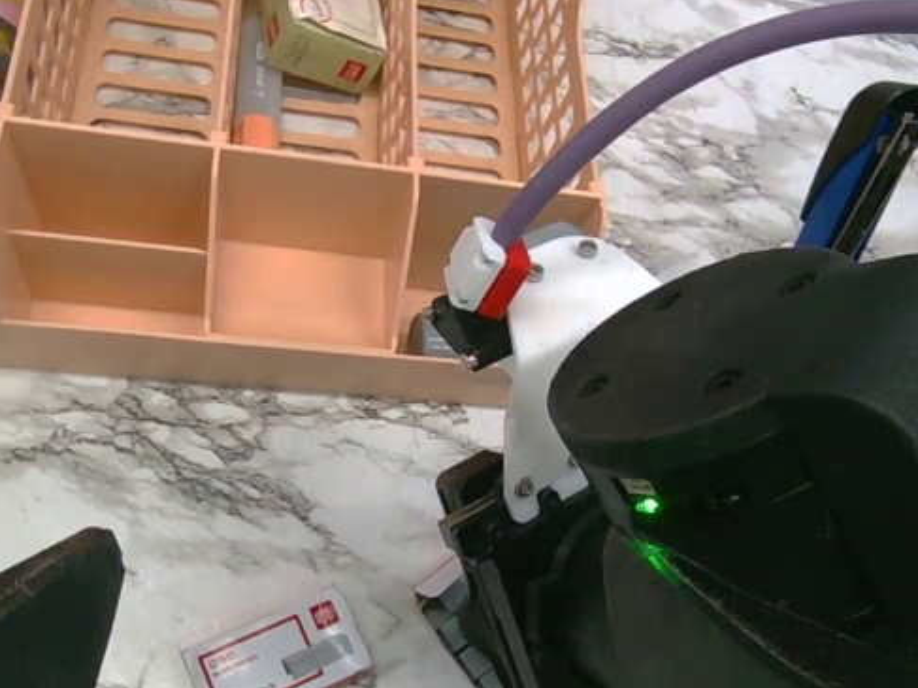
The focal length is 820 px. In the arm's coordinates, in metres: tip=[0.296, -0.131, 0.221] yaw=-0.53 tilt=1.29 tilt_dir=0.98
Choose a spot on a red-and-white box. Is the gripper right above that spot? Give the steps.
Red-and-white box: pixel (289, 658)
Spot straight below the gripper: (275, 683)
Offset right in the image: about 0.005 m
Offset up in the image: about 0.010 m
Image right, in the arm's axes = (cos(yaw), sin(yaw)) = (cos(-0.53), sin(-0.53)) = (0.863, -0.506)
Image up, in the arm's axes = (-sin(yaw), cos(yaw)) = (0.506, 0.863)
Move = offset right * image right + offset up * image up = 0.005 * (0.863, -0.506) + 0.010 * (0.506, 0.863) = (0.009, 0.006) m
Target = tip + move = (0.296, -0.131) + (0.009, 0.006) = (0.305, -0.125) m
Length of the move = sqrt(0.009^2 + 0.006^2) = 0.011 m
Lined up (within 0.02 m)? 0.011 < 0.02, so yes
